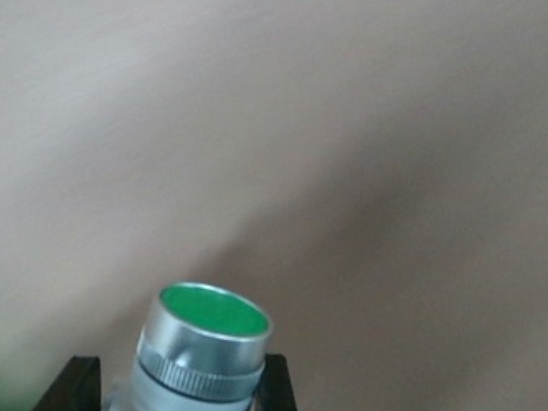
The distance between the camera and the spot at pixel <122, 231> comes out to 213 millimeters.
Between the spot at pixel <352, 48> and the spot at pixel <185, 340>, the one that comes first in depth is the spot at pixel <185, 340>.
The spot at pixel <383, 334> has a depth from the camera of 230 millimeters.
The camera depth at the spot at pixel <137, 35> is 201 millimeters.
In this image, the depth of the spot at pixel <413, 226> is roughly 224 millimeters.
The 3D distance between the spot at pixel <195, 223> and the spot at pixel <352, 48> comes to 78 millimeters.
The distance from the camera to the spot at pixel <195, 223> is 215 millimeters.
